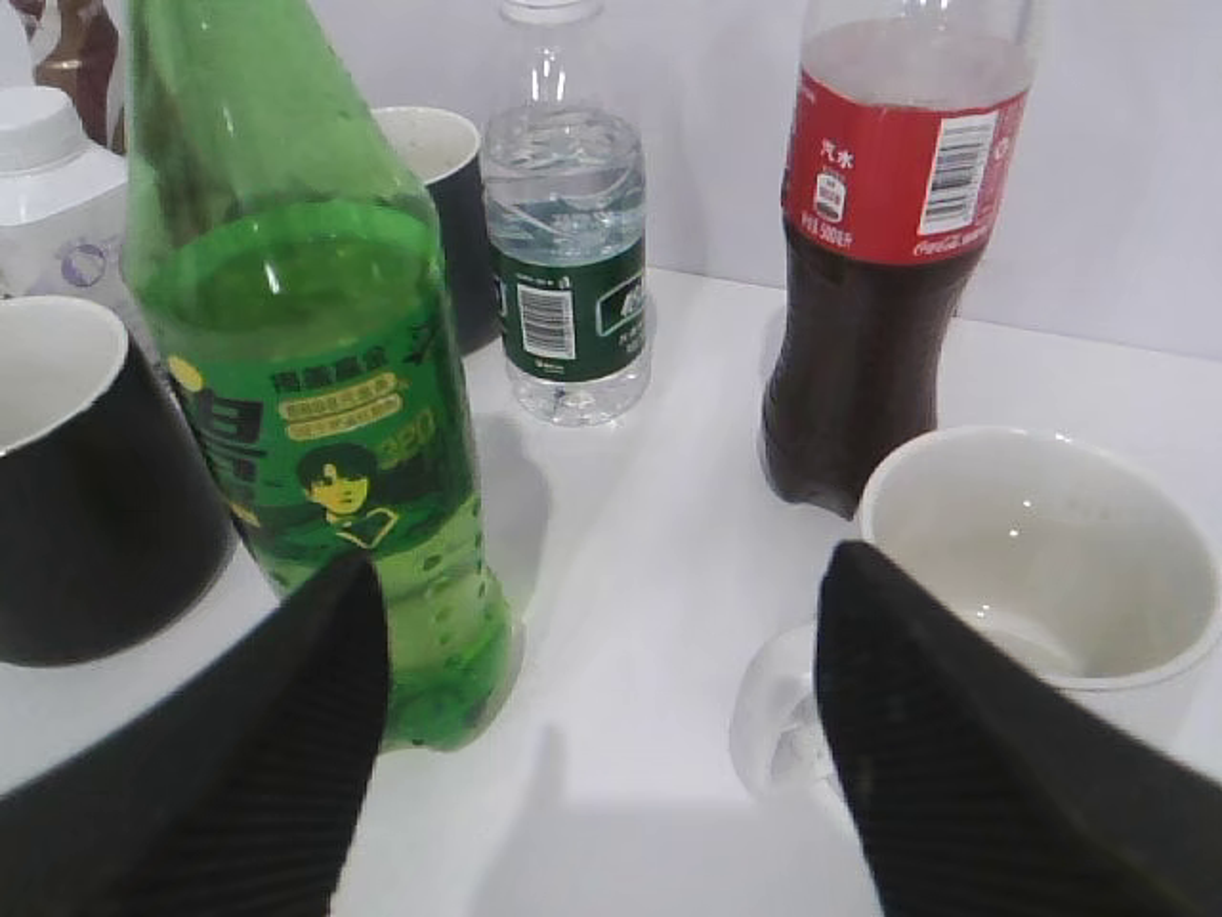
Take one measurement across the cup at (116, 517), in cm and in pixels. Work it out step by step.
Physical size ≈ 10.0 cm
Edges: (116, 319), (116, 648)
Size in the image = 648 - 319 = 329 px
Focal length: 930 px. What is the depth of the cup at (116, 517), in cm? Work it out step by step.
Distance = focal length * physical size / size in the image = 930 * 10.0 / 329 = 28.3 cm
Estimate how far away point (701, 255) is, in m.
0.447
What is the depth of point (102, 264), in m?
0.351
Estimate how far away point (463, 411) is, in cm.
21.2
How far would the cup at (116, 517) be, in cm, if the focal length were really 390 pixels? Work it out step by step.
Distance = focal length * physical size / size in the image = 390 * 10.0 / 329 = 11.9 cm
